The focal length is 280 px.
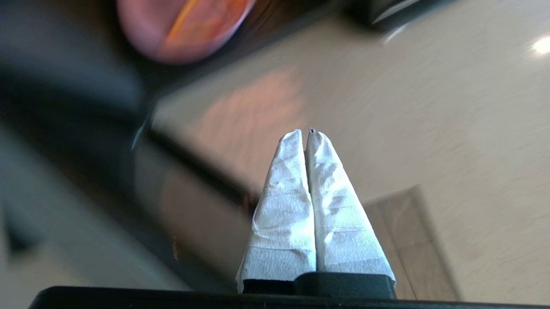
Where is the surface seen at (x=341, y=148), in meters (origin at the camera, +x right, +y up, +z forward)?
(0.093, 0.011, 0.393)

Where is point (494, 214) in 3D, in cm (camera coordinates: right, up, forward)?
(28.1, -7.5, 35.2)

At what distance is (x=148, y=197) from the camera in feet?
1.44

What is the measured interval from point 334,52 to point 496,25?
213 millimetres

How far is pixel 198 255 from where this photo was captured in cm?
42.8

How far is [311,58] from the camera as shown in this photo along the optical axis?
1.348 ft

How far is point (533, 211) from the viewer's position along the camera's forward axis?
345 mm

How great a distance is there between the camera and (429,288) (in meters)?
0.36

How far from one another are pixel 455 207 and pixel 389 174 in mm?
93

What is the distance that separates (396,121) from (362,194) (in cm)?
11.2

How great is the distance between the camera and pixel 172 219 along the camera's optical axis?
0.44 meters

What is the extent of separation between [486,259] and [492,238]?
0.093 ft

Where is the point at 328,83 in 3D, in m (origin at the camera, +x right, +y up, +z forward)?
(0.075, 0.107, 0.404)

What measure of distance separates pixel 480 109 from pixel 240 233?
372 millimetres

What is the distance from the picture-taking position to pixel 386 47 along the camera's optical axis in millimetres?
391

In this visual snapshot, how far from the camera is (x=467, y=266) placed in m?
0.35

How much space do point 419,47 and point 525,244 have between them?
289 millimetres

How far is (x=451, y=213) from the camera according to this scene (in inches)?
14.23
